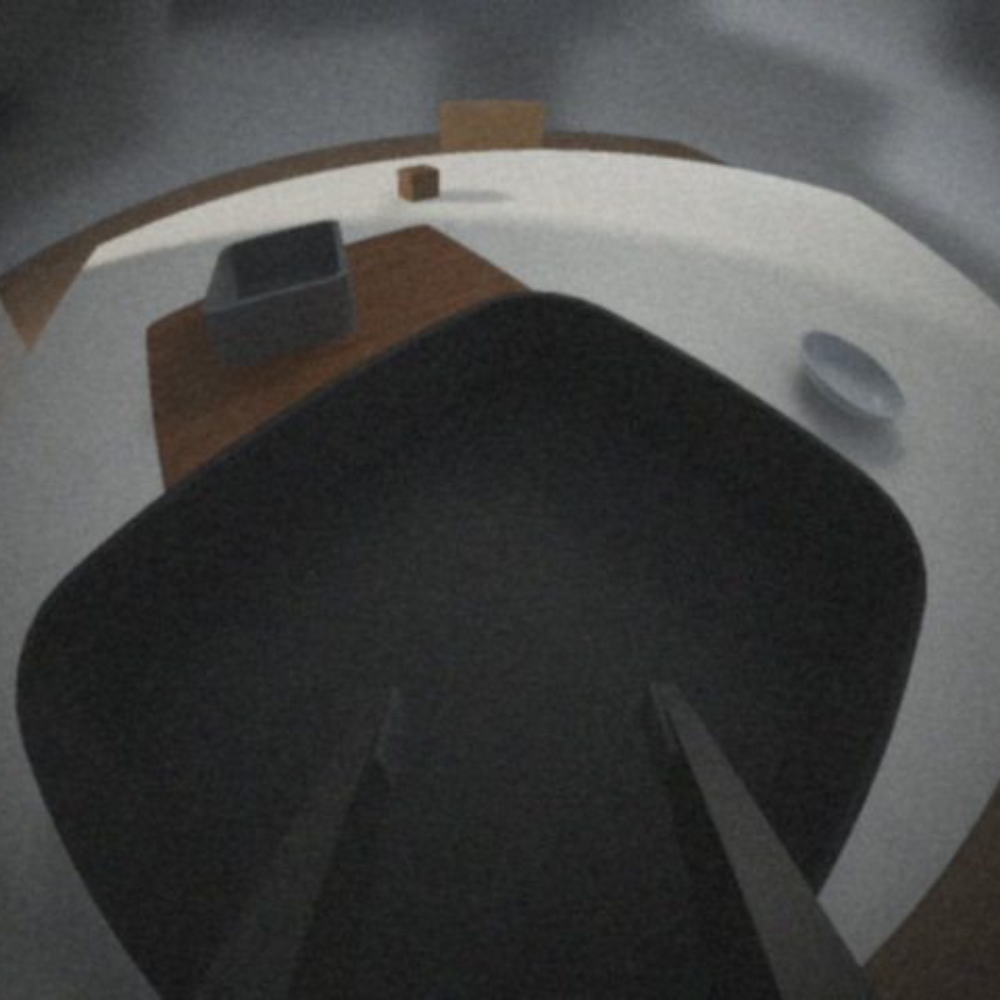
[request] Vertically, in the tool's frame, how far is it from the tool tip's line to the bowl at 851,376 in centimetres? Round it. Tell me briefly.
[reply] Should be 8 cm up.
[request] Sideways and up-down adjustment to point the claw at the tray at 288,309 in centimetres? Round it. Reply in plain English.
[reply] 14 cm to the left and 12 cm up, then it's aligned.
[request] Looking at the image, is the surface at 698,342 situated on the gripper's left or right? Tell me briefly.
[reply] My answer: right.
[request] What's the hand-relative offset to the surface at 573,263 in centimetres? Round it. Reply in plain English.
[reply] About 5 cm to the right, 16 cm up and 32 cm forward.
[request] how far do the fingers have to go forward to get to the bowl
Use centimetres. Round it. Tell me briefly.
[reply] The bowl: 23 cm.
